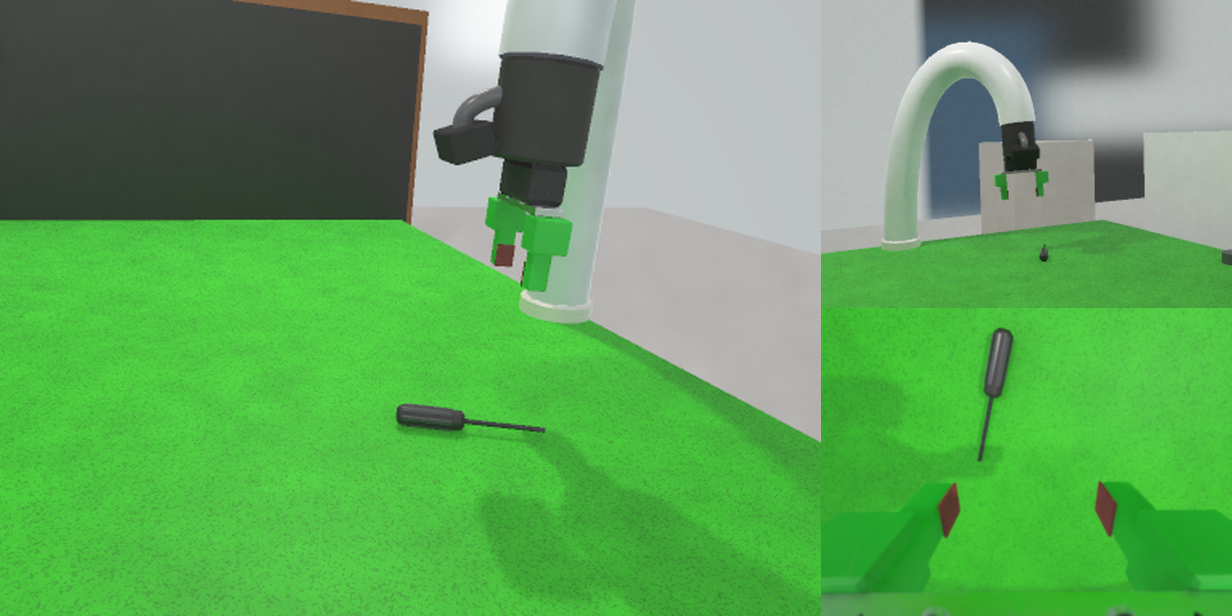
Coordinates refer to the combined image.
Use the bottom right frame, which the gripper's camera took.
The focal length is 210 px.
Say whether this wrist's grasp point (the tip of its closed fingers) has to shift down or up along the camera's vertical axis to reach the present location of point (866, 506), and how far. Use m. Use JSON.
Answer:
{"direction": "down", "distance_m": 0.035}

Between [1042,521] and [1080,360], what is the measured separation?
170mm

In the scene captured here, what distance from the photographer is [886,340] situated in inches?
7.32

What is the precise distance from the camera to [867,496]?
0.24 m

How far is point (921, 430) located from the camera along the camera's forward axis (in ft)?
0.70

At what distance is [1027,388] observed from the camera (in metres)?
0.20

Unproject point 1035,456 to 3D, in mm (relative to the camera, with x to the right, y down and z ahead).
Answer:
(9, -5, 217)

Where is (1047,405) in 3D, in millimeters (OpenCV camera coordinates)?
(19, -53, 200)

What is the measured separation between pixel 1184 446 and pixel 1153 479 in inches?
1.72

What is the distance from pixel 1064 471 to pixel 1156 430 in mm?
96

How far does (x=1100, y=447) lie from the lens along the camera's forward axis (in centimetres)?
21.2

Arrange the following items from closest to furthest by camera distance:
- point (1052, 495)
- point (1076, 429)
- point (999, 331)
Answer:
1. point (999, 331)
2. point (1076, 429)
3. point (1052, 495)

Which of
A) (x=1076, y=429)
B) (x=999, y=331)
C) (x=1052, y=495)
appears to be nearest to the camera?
(x=999, y=331)

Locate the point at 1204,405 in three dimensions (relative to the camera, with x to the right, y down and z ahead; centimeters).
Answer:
(16.3, -5.2, 19.5)

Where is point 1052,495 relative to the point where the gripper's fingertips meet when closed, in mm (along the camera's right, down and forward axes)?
(28, 21, 134)

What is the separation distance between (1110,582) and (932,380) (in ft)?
1.01

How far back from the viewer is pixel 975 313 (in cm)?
17.7

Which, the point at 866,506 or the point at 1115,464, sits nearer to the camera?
the point at 1115,464

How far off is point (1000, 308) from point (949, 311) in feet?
0.14

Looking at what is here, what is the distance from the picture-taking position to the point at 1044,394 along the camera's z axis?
0.646 feet

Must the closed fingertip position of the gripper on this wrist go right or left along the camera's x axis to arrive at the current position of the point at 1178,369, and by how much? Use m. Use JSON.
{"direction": "right", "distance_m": 0.132}

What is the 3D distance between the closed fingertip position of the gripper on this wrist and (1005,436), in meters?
0.12

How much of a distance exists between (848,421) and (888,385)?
0.196 feet

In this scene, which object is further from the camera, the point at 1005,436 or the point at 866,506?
the point at 866,506

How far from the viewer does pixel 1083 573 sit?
0.27 meters

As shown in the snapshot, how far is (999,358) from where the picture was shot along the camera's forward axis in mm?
173
